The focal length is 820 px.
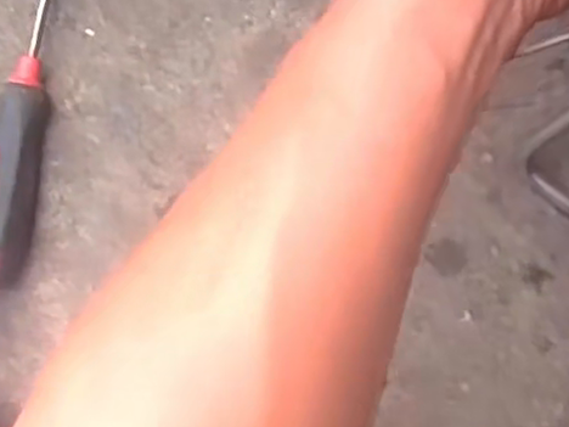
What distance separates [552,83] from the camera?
451mm

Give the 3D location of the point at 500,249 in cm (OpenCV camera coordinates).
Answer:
(10.9, 1.9, 44.9)

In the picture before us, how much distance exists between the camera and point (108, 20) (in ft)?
1.451

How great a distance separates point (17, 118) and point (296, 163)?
0.848 feet

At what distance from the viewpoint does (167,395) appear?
17.2 centimetres

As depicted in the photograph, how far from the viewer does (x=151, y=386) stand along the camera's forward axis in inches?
6.83

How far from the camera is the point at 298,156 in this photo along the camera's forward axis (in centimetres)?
20.0

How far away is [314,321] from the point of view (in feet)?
0.606

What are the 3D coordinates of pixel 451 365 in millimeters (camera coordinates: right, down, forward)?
(84, 79, 442)

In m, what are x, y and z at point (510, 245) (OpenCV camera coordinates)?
(0.114, 0.017, 0.450)

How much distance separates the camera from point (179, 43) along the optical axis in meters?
0.445

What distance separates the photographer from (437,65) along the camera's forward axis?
0.700 feet

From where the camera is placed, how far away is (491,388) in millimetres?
442

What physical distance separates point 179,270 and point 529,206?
30.1 cm
